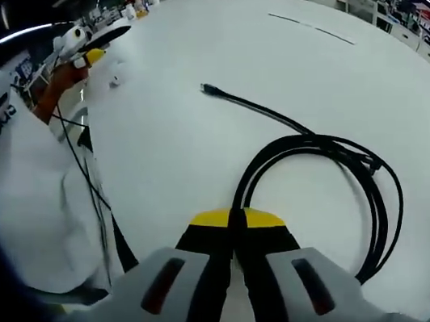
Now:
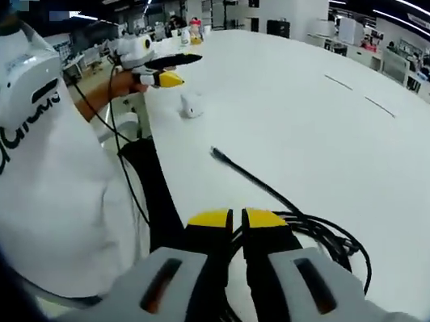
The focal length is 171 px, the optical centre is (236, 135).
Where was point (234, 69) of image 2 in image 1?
[171, 29]
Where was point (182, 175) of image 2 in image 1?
[104, 139]
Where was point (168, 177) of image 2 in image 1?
[95, 144]
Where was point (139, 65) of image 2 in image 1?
[73, 54]
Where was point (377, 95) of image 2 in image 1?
[334, 27]
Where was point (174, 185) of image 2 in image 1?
[98, 150]
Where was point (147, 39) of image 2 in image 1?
[77, 29]
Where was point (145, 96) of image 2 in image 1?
[88, 79]
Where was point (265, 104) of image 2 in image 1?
[191, 51]
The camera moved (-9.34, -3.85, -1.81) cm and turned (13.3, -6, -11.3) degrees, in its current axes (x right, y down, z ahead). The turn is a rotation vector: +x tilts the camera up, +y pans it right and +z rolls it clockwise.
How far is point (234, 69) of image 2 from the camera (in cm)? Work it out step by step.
Match in image 1: (171, 29)
Lens distortion: too large to triangulate
Depth by eye ≈ 55.1 cm
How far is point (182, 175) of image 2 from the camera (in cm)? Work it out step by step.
Match in image 1: (104, 139)
Lens distortion: too large to triangulate
Depth by eye ≈ 22.4 cm
